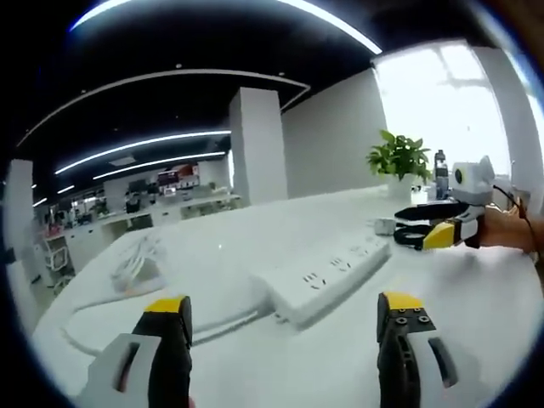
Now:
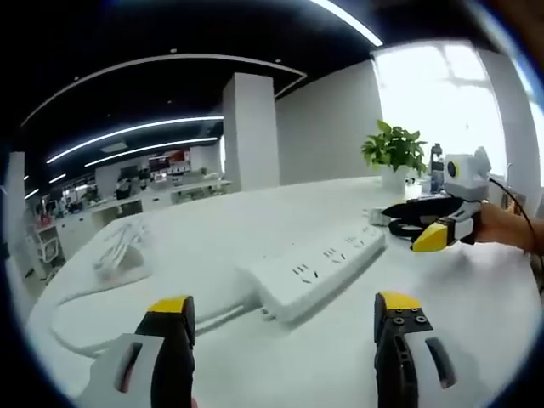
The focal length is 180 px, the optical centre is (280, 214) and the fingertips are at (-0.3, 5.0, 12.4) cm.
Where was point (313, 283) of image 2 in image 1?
[321, 289]
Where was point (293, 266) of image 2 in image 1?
[303, 274]
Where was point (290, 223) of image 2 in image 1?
[299, 236]
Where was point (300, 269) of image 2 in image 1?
[309, 277]
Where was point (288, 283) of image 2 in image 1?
[298, 288]
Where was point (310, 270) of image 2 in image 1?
[319, 278]
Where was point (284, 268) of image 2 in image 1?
[294, 276]
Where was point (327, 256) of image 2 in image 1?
[334, 265]
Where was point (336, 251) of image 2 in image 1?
[342, 260]
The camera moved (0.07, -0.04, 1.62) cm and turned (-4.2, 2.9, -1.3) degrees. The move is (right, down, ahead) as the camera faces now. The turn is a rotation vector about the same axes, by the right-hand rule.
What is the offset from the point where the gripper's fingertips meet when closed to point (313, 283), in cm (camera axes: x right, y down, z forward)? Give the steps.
Same point in image 1: (321, 289)
Lens distortion: too large to triangulate
Estimated depth ~ 13.8 cm
Right of the camera ~ 2.7 cm
Down from the camera ~ 5.6 cm
From the fingertips = (right, down, depth) - fingertips = (2.7, 5.6, 13.8) - (-0.3, 5.0, 12.4) = (3.0, 0.6, 1.4) cm
Between the fingers? maybe
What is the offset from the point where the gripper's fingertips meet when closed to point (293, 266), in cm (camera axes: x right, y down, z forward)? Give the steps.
Same point in image 1: (303, 274)
Lens distortion: small
Corrected for the turn = (303, 274) rotated by (4.2, -2.9, 1.3) degrees = (292, 260)
Disparity in y = 260 - 266 = -6 px, too small to triangulate
Estimated depth ~ 16.1 cm
Right of the camera ~ 1.2 cm
Down from the camera ~ 4.8 cm
From the fingertips = (right, down, depth) - fingertips = (1.2, 4.8, 16.1) - (-0.3, 5.0, 12.4) = (1.5, -0.2, 3.7) cm
Between the fingers? no
